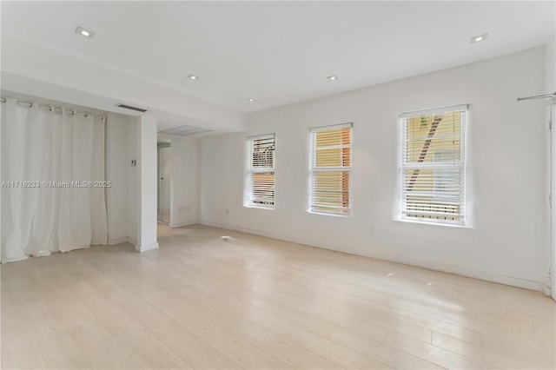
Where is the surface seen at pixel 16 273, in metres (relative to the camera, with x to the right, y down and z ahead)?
(-3.43, 1.16, 3.21)

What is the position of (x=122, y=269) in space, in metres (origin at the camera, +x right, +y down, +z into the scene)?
(-2.13, 1.17, 3.36)

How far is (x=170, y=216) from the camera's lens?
21.0 ft

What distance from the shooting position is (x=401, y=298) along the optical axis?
102 inches

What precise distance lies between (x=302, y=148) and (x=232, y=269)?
256 centimetres

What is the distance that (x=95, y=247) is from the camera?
4.43 metres

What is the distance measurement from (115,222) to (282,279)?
3.66 m

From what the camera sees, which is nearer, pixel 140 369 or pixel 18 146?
pixel 140 369

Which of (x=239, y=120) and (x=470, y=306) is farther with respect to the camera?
(x=239, y=120)

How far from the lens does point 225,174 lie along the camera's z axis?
6.13 m

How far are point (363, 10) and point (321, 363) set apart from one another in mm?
2812

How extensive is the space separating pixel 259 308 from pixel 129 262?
240 cm

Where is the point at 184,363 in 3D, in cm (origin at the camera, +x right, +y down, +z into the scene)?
(-64, 122, 166)

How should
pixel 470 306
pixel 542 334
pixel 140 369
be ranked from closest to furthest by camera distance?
pixel 140 369, pixel 542 334, pixel 470 306

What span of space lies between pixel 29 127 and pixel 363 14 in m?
4.99

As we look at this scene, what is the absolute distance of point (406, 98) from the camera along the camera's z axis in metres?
3.60

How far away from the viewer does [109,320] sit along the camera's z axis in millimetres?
2146

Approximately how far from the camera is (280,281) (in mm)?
3004

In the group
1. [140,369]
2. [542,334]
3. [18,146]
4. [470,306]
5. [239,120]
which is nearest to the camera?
[140,369]

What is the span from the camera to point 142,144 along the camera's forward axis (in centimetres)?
420

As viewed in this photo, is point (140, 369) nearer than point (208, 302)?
Yes

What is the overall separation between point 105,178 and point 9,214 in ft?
4.50

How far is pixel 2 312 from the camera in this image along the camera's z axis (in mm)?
2258
